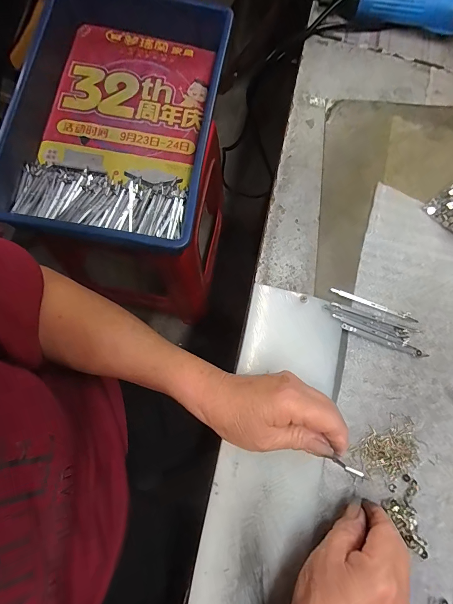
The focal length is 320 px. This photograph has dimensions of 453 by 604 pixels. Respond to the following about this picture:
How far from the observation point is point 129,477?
1.312 ft

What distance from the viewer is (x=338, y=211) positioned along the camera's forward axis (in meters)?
0.350

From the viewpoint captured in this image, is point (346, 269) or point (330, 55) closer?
point (346, 269)

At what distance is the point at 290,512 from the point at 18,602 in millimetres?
201

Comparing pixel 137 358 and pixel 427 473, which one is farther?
pixel 427 473

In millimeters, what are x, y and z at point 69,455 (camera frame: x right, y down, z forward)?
(-122, 120, 251)

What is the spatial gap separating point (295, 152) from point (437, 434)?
12.78 inches

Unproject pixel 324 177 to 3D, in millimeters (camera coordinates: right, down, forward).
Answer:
(108, -137, 354)

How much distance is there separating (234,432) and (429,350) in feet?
0.724

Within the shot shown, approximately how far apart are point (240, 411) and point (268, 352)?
0.085m

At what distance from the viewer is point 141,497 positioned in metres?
0.400

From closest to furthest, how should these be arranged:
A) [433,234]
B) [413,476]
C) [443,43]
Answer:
[413,476] < [433,234] < [443,43]

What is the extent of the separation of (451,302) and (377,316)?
0.085 metres

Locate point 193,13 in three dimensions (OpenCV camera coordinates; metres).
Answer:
(-0.057, -0.502, 0.560)

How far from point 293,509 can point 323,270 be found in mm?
225

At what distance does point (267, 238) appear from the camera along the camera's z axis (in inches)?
13.29

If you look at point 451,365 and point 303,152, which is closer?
point 451,365

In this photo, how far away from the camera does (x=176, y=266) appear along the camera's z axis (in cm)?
56.1

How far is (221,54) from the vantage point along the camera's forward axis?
0.487 m

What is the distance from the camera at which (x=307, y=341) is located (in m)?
0.313

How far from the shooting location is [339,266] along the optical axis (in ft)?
1.097

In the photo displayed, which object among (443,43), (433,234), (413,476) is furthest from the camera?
(443,43)

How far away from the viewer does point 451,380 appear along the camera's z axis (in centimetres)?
32.0
